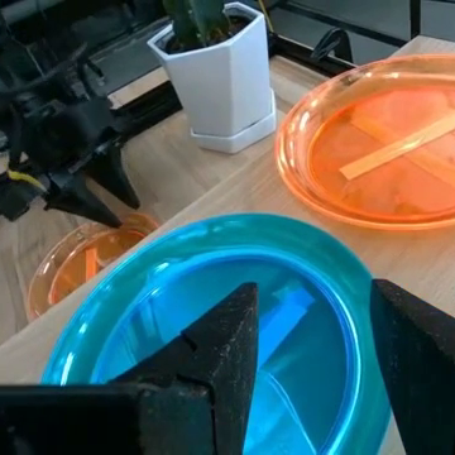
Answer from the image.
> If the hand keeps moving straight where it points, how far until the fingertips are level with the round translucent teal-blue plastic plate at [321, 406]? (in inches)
0.9 inches.
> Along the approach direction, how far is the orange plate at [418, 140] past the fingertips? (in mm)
152 millimetres.
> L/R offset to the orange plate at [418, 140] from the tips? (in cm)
Right 7.2 centimetres.
